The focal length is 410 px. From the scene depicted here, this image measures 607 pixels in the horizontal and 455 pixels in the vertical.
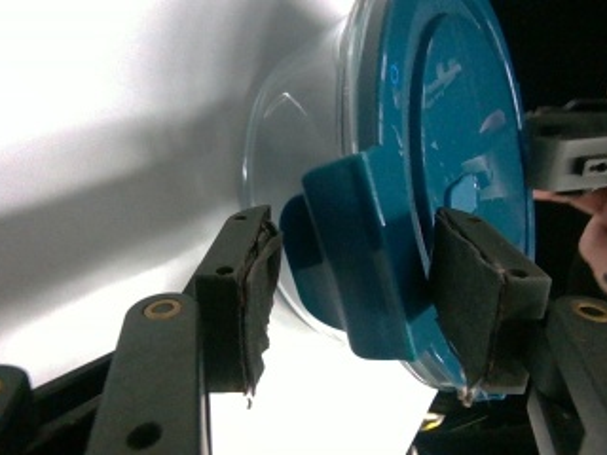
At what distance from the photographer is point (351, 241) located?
3.65 inches

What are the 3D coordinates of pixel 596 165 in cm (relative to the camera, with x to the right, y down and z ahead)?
(13.1, -2.8, 17.8)

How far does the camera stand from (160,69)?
0.414 ft

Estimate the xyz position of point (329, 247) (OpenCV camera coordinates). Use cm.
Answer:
(0.6, 0.5, 9.6)

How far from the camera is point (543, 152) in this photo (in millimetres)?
177

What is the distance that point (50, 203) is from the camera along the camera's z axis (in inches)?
3.98

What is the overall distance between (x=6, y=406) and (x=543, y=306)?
0.259 feet

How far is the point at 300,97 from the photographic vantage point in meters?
0.175

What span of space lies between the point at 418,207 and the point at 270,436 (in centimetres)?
10.1

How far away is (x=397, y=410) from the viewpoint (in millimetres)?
219

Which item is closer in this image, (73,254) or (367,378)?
(73,254)

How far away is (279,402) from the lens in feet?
0.507

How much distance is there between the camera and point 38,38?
101mm

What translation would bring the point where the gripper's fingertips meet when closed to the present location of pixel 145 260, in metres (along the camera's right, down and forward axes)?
(-0.058, 0.002, 0.006)

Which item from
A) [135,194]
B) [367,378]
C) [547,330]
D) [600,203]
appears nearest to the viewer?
[547,330]

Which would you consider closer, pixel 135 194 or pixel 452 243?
pixel 452 243

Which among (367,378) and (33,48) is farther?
(367,378)

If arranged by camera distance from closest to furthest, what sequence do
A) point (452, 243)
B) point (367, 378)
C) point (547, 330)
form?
point (547, 330) → point (452, 243) → point (367, 378)

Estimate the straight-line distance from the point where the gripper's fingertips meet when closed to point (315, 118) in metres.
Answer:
0.087

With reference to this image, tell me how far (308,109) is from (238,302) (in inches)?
4.91

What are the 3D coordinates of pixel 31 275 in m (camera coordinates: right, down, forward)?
(-0.063, 0.011, 0.097)

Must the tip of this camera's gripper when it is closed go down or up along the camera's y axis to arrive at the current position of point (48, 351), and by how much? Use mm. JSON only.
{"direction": "down", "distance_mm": 22}

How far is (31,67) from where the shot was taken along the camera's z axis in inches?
3.93

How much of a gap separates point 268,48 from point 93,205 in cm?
9.4

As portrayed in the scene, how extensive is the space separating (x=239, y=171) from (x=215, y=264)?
77 mm

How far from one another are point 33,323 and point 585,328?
0.112 m

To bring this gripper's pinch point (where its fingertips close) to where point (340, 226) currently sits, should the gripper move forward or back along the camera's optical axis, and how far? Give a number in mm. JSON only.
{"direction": "back", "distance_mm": 20}
